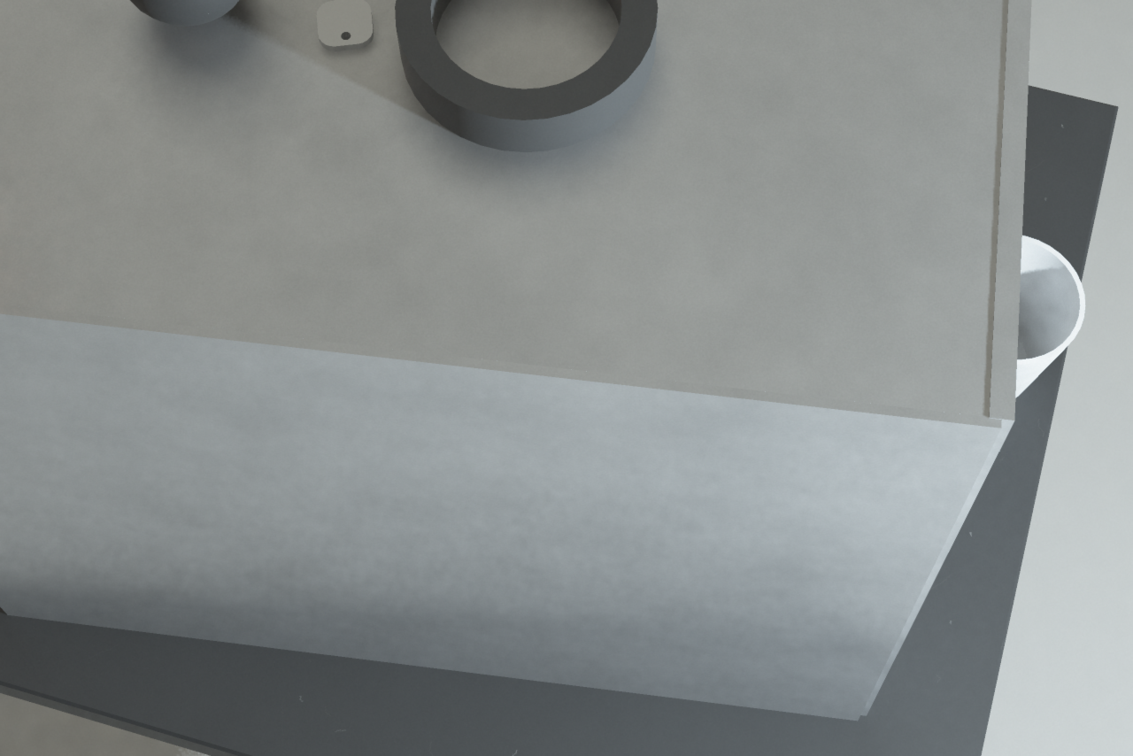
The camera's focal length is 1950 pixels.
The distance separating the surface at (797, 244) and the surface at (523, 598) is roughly 30.7 centimetres.
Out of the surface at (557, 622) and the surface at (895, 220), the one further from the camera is the surface at (557, 622).
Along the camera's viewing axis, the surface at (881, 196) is 76.5 centimetres out.
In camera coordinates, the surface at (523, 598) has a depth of 99.1 centimetres.
